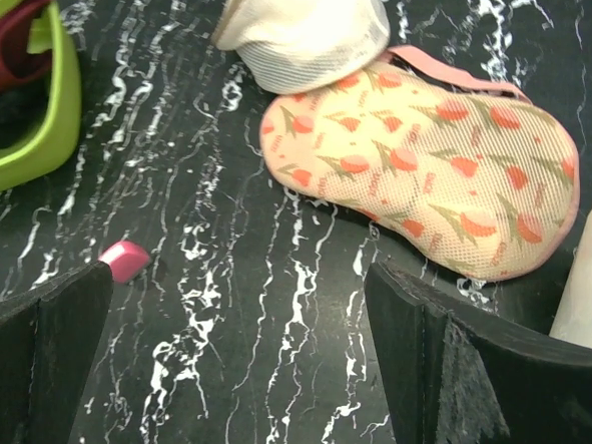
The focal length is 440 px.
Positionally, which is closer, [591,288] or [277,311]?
[591,288]

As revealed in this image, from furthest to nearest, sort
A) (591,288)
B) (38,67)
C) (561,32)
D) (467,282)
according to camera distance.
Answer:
1. (38,67)
2. (561,32)
3. (467,282)
4. (591,288)

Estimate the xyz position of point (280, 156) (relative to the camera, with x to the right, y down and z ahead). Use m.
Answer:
(-0.017, -0.068, 0.453)

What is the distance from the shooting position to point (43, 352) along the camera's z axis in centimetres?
9.5

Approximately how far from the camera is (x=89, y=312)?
12.3cm

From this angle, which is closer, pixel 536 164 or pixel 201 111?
pixel 536 164

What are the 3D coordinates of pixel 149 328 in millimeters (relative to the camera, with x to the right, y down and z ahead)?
(-160, 116, 462)

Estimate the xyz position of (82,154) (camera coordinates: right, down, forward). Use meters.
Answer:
(-0.282, -0.089, 0.551)

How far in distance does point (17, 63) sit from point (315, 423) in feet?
1.766

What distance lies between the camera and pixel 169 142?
1.748 ft

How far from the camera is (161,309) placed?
0.466m

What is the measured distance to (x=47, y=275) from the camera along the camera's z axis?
504 millimetres

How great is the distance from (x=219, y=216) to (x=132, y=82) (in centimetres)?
24.5

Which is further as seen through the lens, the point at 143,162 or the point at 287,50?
the point at 143,162

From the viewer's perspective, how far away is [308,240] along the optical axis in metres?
0.463

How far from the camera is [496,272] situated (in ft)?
1.250

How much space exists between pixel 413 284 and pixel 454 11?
50.1 cm

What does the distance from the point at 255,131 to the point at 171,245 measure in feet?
0.544

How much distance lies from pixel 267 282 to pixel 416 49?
31.1 cm

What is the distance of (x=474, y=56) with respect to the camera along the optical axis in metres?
0.497

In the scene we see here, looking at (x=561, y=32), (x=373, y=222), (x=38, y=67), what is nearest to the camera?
(x=373, y=222)

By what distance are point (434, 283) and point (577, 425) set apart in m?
0.381

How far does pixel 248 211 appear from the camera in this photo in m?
0.485
